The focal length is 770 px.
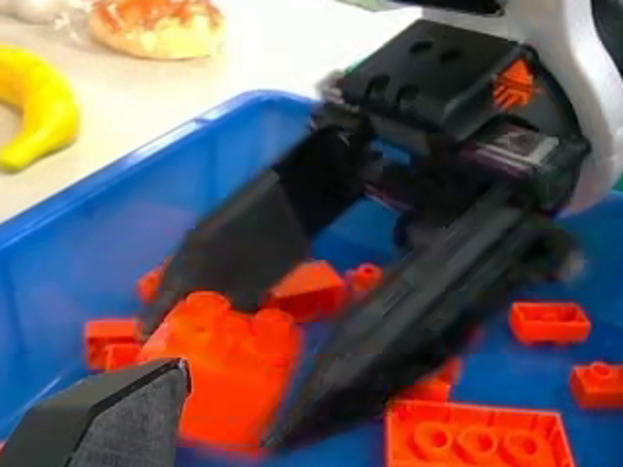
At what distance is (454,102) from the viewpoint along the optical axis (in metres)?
0.17

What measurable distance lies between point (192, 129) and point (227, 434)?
16.3 cm

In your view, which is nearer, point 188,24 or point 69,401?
point 69,401

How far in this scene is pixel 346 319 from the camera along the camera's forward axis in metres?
0.16

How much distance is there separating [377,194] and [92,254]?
0.351ft

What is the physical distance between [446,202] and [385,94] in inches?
1.27

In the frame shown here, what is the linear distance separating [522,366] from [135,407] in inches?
9.12

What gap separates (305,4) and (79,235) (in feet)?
1.76

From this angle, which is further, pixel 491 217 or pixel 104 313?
pixel 104 313

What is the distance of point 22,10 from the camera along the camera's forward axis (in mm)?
602

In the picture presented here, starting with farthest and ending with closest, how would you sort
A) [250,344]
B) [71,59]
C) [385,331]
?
[71,59]
[250,344]
[385,331]

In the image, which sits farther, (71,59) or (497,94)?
(71,59)

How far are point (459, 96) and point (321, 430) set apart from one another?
0.08 meters

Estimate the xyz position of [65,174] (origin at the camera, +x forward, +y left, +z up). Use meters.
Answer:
(0.418, 0.127, 0.029)

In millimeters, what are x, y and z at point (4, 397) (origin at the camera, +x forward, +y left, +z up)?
(245, 96, -52)

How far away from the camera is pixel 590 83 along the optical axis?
170 mm

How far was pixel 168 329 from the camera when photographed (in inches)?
7.25

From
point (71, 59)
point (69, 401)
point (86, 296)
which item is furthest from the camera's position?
point (71, 59)

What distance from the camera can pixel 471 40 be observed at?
0.18 meters

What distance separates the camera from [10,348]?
24.3 cm

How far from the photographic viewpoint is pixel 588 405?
0.27 meters

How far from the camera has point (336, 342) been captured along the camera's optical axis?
0.16m

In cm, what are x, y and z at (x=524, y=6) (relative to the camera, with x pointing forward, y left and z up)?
(17.1, -4.7, 4.9)
